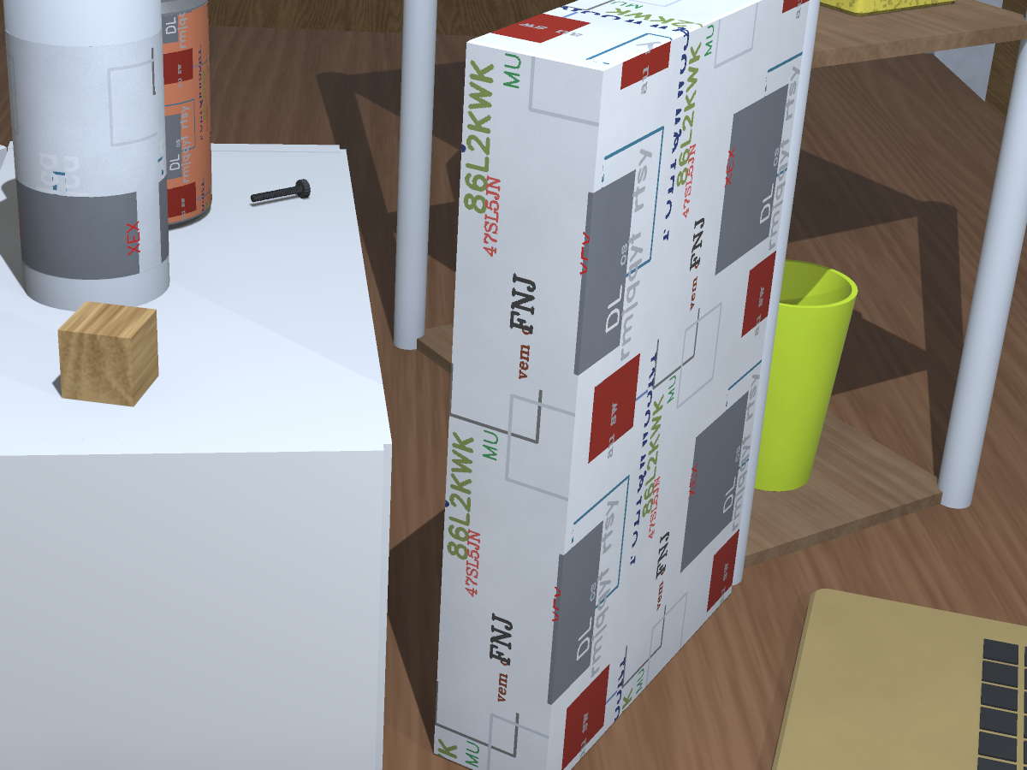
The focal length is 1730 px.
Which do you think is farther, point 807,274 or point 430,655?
point 807,274

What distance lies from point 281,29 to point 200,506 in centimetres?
125.1

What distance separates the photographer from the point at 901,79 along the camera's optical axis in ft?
5.832

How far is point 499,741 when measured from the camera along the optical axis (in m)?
0.718

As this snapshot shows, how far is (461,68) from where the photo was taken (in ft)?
5.633

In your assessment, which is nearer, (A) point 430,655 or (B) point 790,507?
(A) point 430,655

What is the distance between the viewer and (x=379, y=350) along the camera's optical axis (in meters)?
1.108

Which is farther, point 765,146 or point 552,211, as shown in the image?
point 765,146

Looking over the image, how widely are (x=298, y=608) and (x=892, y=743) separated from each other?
0.879ft

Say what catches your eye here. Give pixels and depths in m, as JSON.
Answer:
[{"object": "block", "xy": [108, 353], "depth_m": 0.655}]

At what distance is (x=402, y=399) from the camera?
41.20 inches

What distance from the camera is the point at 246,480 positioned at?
0.640m

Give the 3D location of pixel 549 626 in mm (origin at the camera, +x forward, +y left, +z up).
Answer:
(682, -14, -95)

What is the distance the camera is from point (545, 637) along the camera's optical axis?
2.247 feet

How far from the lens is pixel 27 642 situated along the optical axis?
65.7 centimetres

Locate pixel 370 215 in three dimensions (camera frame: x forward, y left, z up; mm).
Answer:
(1329, 110, 131)

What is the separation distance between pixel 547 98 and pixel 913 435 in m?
0.516

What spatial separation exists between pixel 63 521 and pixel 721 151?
29.4 centimetres
